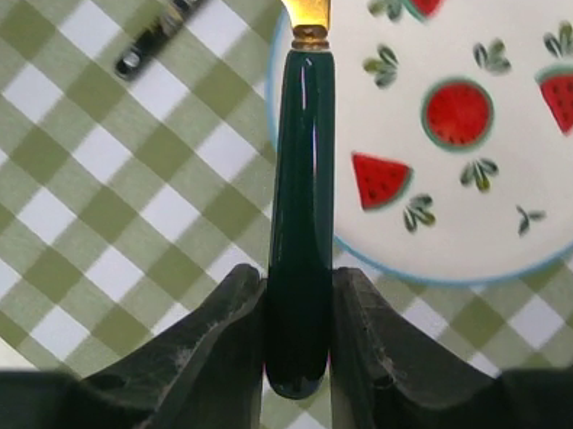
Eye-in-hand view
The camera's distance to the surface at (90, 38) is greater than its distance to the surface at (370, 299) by 0.20 metres.
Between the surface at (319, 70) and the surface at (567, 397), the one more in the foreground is the surface at (567, 397).
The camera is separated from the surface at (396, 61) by 0.30 metres.
